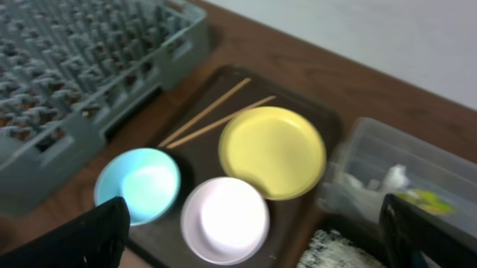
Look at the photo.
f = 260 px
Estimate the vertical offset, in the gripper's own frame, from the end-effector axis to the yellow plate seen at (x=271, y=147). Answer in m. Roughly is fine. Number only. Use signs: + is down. 0.17
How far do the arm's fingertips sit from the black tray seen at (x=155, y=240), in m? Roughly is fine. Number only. 0.35
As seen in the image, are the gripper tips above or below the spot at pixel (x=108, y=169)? below
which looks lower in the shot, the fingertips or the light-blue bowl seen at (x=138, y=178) the fingertips
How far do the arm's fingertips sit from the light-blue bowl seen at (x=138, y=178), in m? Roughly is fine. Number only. 0.39
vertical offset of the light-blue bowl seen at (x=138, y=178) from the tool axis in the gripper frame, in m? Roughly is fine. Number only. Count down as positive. 0.19
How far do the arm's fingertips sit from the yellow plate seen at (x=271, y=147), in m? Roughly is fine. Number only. 0.39
